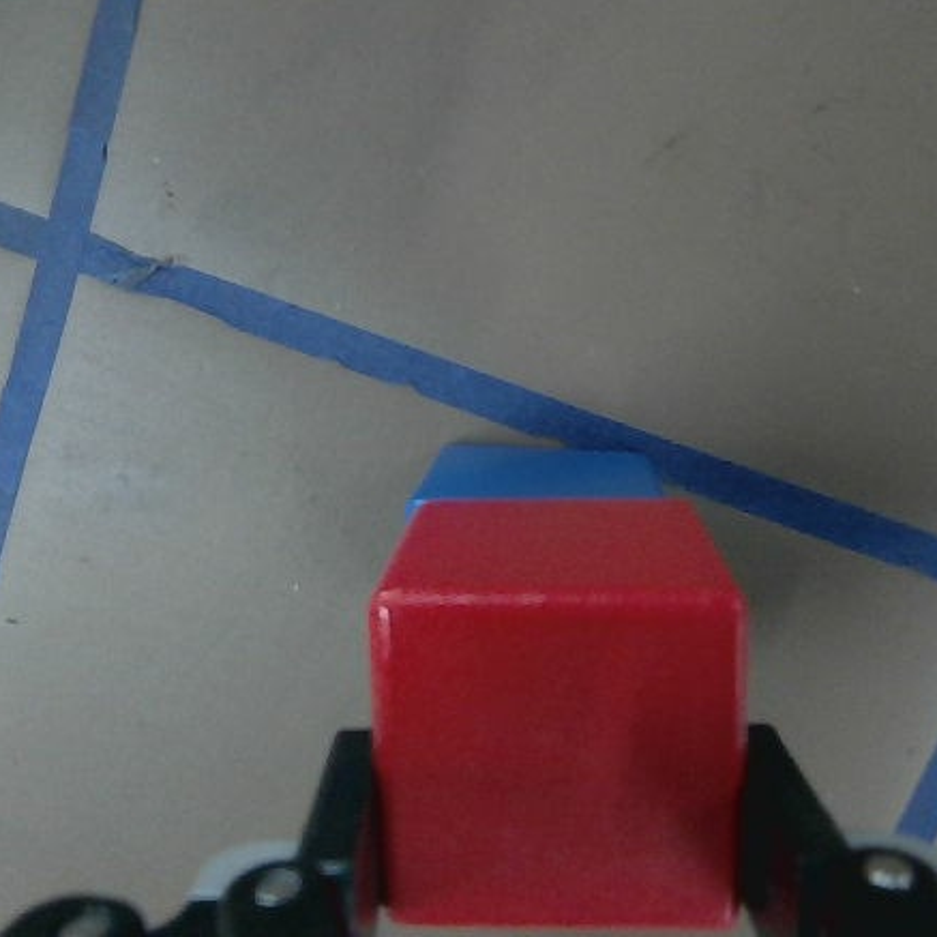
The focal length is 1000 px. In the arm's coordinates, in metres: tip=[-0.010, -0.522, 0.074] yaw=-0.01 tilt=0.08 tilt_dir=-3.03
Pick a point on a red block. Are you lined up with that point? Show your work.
Red block: at (556, 637)
Going straight down, the gripper lands at: (551, 781)
Offset right in the image ≈ 0.001 m
Offset up in the image ≈ 0.032 m
Image right, in the arm's axes = (cos(yaw), sin(yaw)) = (cos(-0.01), sin(-0.01)) = (1.000, -0.010)
Image up, in the arm's axes = (-sin(yaw), cos(yaw)) = (0.010, 1.000)
Move = offset right × image right + offset up × image up = 0.001 × (1.000, -0.010) + 0.032 × (0.010, 1.000) = (0.001, 0.032) m
Target = tip + move = (-0.010, -0.522) + (0.001, 0.032) = (-0.009, -0.490) m
Distance to move = √(0.001² + 0.032²) = 0.032 m
Lined up (within 0.02 m)? 0.032 ≥ 0.02, so no
